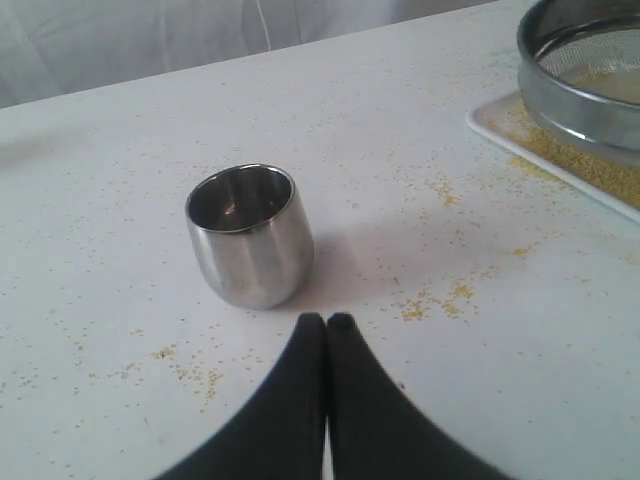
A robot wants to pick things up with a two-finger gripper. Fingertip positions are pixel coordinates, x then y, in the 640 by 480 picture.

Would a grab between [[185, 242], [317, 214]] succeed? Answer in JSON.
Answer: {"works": true}

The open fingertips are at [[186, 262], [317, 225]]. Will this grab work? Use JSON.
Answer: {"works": true}

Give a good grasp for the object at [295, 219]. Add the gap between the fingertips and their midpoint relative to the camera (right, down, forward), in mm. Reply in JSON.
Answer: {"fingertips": [[178, 256], [319, 214]], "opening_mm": 90, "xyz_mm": [-42, 10, 305]}

